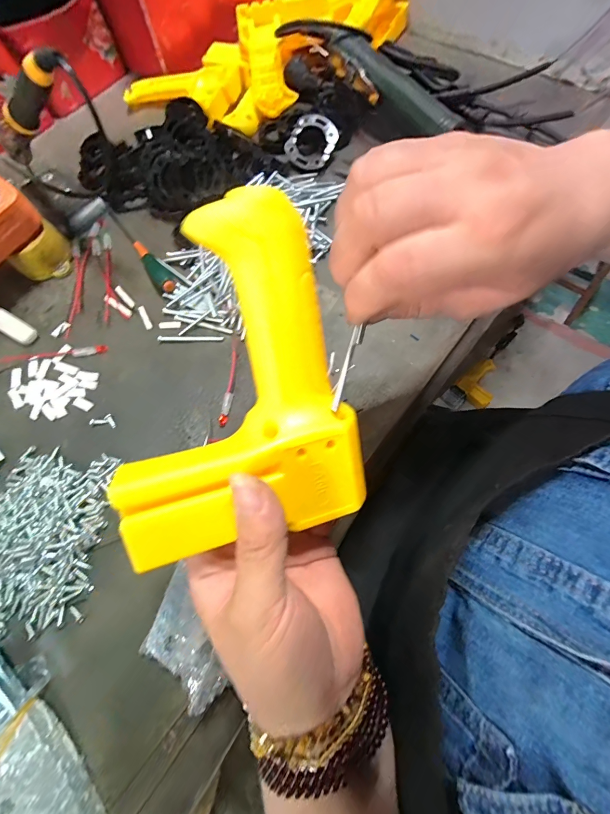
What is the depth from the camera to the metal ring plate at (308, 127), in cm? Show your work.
Opposite edges: (325, 116), (297, 168)
Real size across the line of sight ≈ 6.7 cm
Apparent size = √((325 − 297)² + (168 − 116)²) = 59 px
Focal length ≈ 340 px
Distance from the camera = focal length × real size / apparent size = 340 × 6.7 / 59 = 38.6 cm
